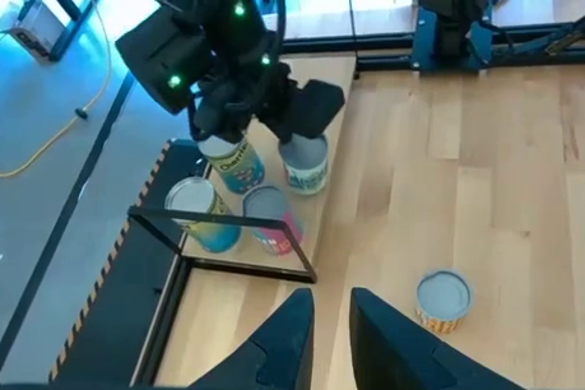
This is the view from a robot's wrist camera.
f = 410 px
> How far past the fingertips, in the pointing direction, is the smaller can @ 444,291?
[A] 34.3 cm [B] 7.3 cm [C] 15.8 cm [D] 74.4 cm
[A]
> left or right of the gripper, the smaller can @ 444,291?
[A] right [B] left
[A]
